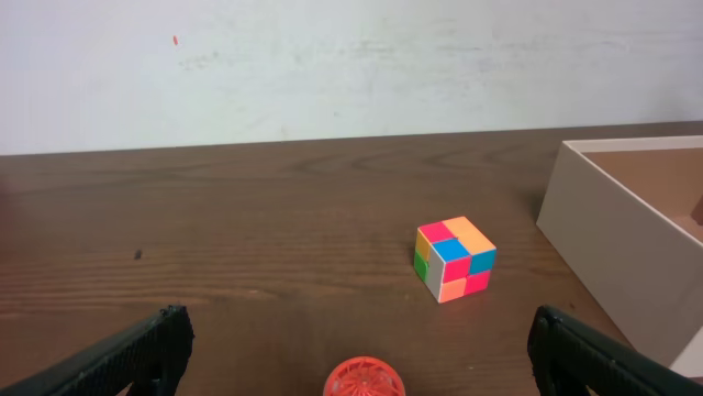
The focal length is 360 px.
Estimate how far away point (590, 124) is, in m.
0.64
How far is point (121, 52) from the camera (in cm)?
51.6
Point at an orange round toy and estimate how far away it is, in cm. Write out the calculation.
Position in the image: (363, 377)
Opposite edges: (328, 376), (399, 376)
Size in pixels = 399 - 328 = 71 px
Physical size ≈ 4.6 cm
Distance = focal length × physical size / size in pixels = 360 × 4.6 / 71 = 23.3 cm
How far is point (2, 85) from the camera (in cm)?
52.8
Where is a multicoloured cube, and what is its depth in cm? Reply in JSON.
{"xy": [455, 252], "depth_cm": 29.2}
